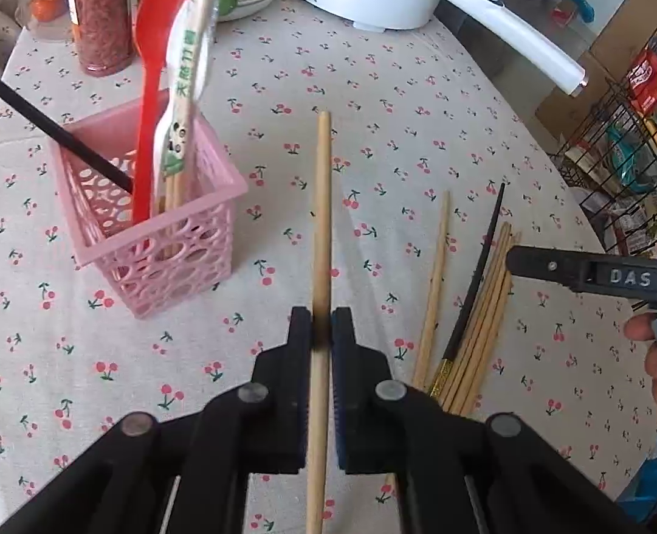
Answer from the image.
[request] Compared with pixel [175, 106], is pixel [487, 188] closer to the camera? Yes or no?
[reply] No
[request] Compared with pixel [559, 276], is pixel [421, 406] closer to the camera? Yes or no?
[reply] Yes
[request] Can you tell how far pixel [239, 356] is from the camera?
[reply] Approximately 8.6 inches.
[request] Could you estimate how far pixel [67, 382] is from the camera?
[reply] I'd estimate 7.0 inches.
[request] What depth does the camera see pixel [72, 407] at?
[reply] It's about 6.8 inches away.
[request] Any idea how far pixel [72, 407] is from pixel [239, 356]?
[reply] That's roughly 4.4 inches.
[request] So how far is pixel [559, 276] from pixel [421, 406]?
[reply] 5.9 inches
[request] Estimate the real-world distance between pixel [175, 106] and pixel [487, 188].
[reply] They're about 11.5 inches apart.
